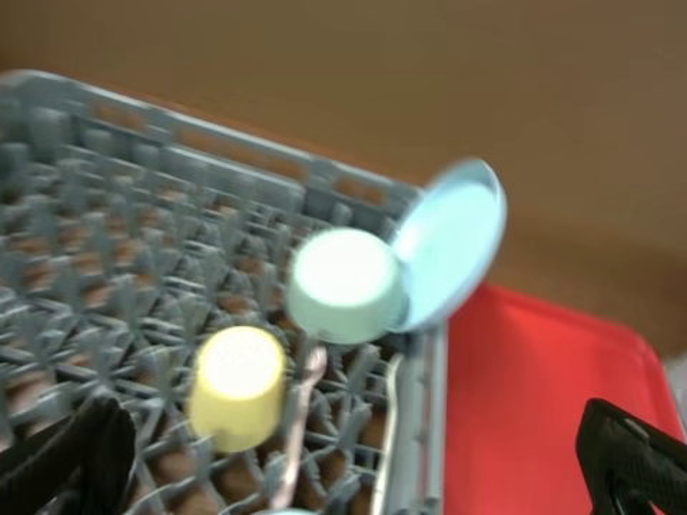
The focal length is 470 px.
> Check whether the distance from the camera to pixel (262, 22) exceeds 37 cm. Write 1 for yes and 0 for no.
1
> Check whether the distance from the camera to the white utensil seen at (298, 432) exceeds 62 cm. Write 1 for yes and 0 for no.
0
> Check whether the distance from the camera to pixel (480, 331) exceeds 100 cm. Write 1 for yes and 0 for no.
0
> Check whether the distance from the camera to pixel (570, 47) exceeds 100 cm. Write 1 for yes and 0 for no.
0
